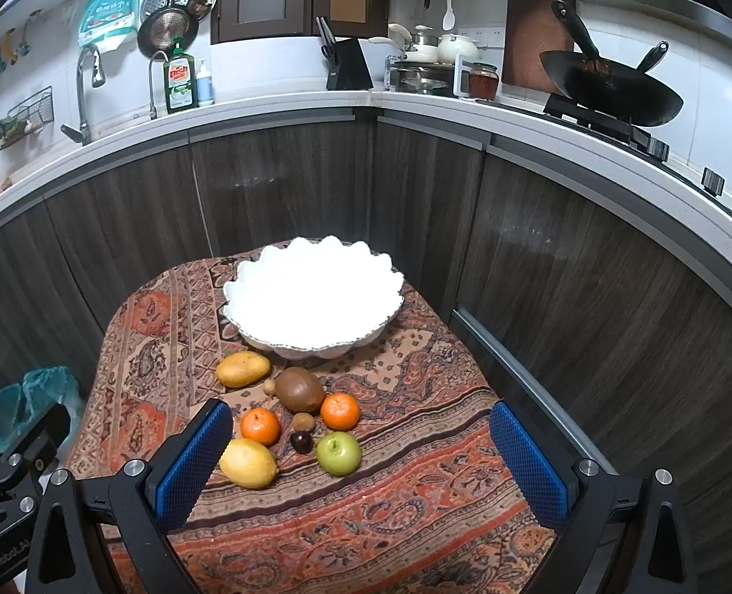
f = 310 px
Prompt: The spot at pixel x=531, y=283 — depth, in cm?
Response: 44 centimeters from the camera.

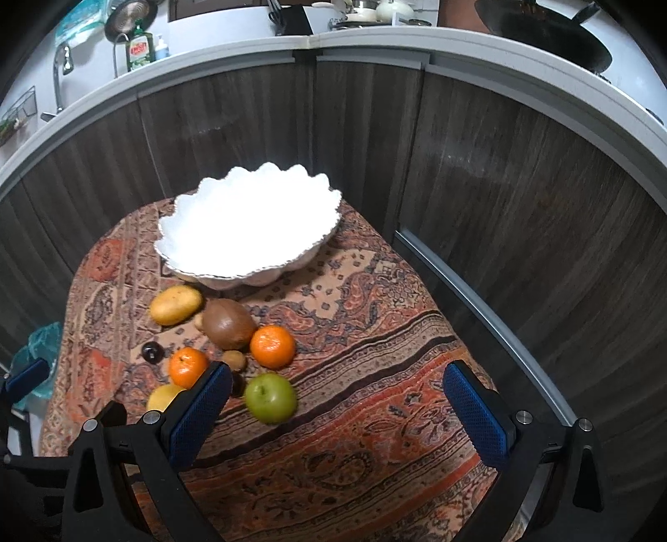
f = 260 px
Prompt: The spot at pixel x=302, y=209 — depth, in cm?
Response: 42 centimeters from the camera.

